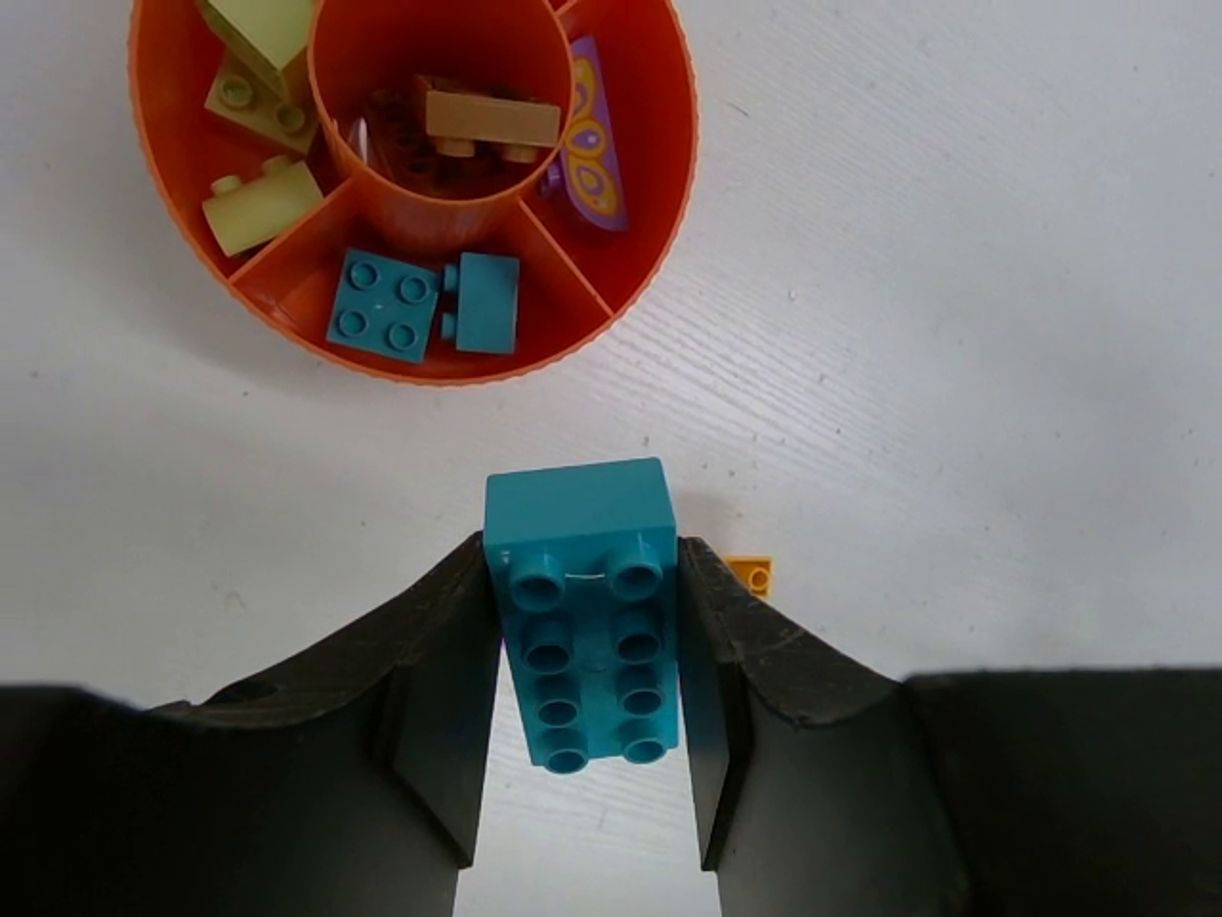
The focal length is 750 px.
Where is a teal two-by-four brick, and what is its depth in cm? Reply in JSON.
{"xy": [579, 539], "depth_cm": 12.6}
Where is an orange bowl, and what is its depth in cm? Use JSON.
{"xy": [464, 46], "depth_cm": 21.2}
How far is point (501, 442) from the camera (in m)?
0.307
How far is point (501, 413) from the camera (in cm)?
30.5
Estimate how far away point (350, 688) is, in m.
0.075
